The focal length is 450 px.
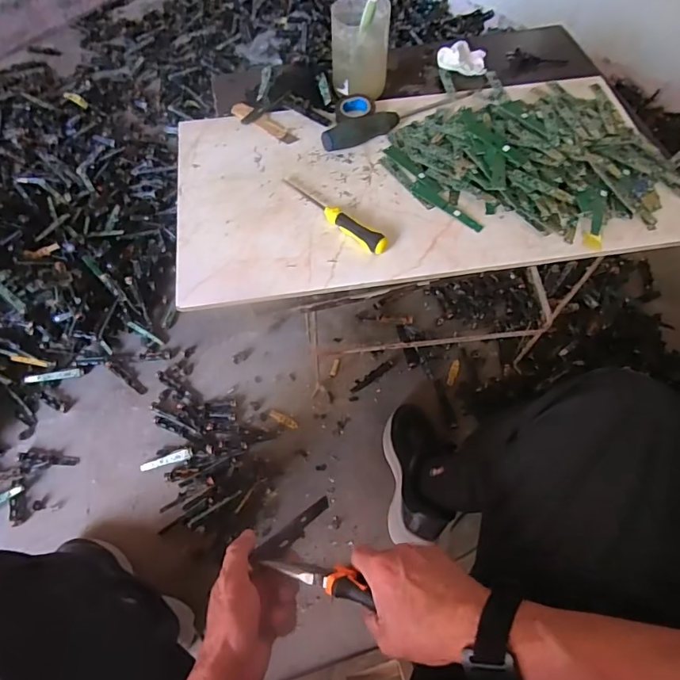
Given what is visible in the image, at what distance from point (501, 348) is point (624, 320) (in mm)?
225

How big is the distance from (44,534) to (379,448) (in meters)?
0.578

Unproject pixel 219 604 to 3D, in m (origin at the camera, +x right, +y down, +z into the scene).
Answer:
(-0.095, 0.208, 0.358)

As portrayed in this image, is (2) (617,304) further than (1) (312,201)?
Yes

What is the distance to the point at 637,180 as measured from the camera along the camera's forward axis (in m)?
0.522

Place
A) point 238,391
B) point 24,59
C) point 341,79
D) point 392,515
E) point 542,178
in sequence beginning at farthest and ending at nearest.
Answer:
1. point 24,59
2. point 238,391
3. point 392,515
4. point 341,79
5. point 542,178

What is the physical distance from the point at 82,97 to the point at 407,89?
950mm

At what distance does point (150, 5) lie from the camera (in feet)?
4.465

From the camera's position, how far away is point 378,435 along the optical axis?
2.746 ft

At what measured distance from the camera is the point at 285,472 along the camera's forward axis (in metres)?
0.806

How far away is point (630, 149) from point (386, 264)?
337mm

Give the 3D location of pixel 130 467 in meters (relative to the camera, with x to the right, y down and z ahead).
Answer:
(-0.374, 0.227, 0.810)

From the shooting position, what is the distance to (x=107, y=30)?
4.311 ft

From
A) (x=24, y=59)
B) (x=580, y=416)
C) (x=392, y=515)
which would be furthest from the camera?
(x=24, y=59)

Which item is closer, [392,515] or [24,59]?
[392,515]

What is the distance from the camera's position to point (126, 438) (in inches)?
32.97

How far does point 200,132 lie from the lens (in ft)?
1.887

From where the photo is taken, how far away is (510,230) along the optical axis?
1.678 ft

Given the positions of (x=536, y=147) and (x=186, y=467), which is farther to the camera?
(x=186, y=467)

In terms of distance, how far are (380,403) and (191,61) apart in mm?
1093

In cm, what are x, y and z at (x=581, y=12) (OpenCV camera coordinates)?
(58.1, -78.9, 109.4)

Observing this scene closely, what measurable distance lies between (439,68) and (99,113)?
0.937 meters

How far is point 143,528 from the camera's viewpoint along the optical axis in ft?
2.496
